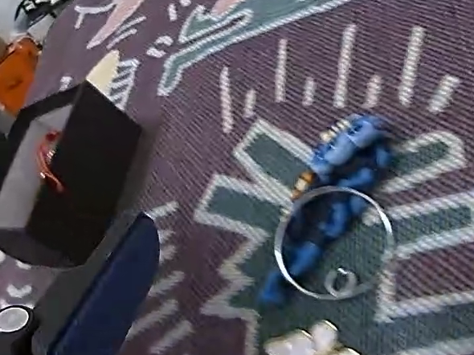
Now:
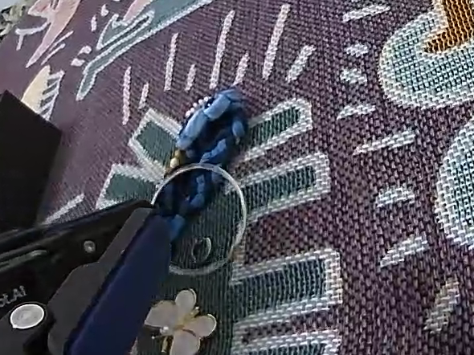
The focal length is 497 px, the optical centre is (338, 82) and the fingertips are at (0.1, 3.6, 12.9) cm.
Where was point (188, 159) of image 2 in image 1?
[321, 183]
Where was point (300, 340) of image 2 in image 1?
out of view
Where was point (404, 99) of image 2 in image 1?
out of view
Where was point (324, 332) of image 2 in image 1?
out of view
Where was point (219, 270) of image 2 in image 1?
[359, 302]
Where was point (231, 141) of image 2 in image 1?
[376, 171]
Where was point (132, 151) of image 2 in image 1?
[240, 163]
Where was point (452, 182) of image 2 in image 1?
out of view
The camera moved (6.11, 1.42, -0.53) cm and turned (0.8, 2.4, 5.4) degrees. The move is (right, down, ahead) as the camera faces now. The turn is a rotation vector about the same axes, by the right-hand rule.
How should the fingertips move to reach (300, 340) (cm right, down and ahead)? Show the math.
Same point in image 1: out of view, so can't triangulate
Depth ≈ 15.7 cm
Right of the camera ≈ -1.4 cm
Down from the camera ≈ 9.1 cm
From the fingertips = (right, down, depth) - fingertips = (-1.4, 9.1, 15.7) - (0.1, 3.6, 12.9) = (-1.5, 5.5, 2.8) cm
Between the fingers? no
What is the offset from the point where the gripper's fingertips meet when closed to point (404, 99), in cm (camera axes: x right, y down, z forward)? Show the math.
Same point in image 1: out of view, so can't triangulate
Depth ≈ 20.0 cm
Right of the camera = (x - centre x) · depth / focal length = (404 - 338) · 20.0 / 497 = 2.7 cm
Down from the camera = (y - centre y) · depth / focal length = (99 - 82) · 20.0 / 497 = 0.7 cm
From the fingertips = (right, down, depth) - fingertips = (2.7, 0.7, 20.0) - (0.1, 3.6, 12.9) = (2.6, -2.9, 7.1) cm
Between the fingers? no
